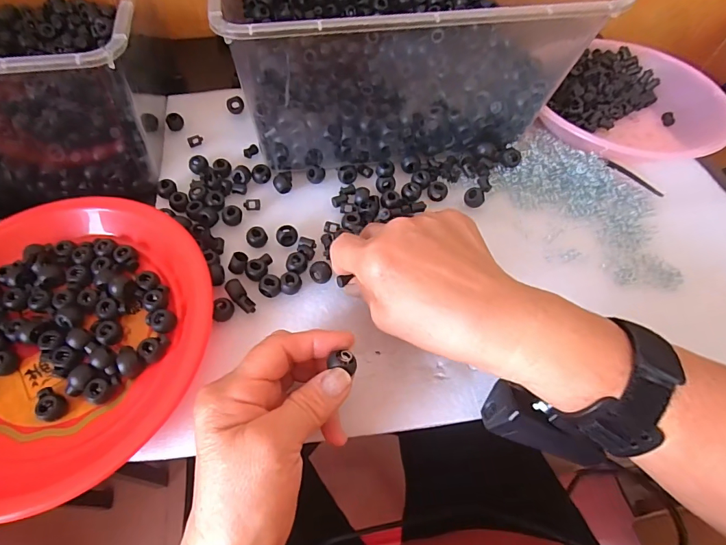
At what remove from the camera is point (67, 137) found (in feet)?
1.095

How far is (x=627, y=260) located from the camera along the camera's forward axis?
36.2cm

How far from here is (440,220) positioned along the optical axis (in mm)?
256

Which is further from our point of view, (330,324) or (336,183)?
(336,183)

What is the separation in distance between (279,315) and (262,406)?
102 mm

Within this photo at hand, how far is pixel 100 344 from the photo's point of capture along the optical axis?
275mm

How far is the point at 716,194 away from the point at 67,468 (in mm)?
566

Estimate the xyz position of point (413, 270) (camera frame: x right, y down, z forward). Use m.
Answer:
(0.027, -0.001, 0.232)

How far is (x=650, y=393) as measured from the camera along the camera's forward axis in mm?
215

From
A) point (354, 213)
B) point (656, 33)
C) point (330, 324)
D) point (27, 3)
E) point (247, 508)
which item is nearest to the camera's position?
point (247, 508)

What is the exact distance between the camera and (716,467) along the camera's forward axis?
0.217m

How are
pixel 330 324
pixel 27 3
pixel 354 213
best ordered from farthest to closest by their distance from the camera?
pixel 27 3
pixel 354 213
pixel 330 324

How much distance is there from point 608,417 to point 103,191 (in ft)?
1.355

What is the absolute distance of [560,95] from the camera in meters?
0.454

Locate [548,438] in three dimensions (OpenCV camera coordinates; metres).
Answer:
(0.112, 0.102, 0.266)

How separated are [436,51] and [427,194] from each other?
17.7cm

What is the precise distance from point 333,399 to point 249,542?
0.256ft

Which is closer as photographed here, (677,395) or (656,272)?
(677,395)

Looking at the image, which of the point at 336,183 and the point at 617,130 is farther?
the point at 617,130

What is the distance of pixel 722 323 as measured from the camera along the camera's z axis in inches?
16.21

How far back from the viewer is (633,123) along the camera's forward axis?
46.1cm

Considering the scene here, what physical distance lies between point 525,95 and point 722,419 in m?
0.275

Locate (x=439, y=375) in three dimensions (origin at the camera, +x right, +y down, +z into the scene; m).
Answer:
(0.053, 0.074, 0.300)
